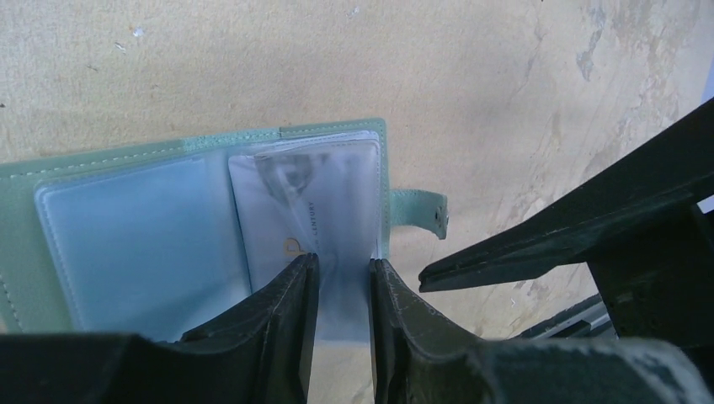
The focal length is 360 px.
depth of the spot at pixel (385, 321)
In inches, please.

approx. 3.3 in

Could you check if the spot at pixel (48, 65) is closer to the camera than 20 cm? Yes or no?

yes

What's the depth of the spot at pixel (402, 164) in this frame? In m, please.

approx. 0.208 m

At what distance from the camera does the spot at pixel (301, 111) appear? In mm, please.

approx. 166 mm

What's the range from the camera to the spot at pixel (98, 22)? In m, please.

approx. 0.117 m

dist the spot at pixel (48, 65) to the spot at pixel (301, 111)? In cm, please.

approx. 8.9 cm

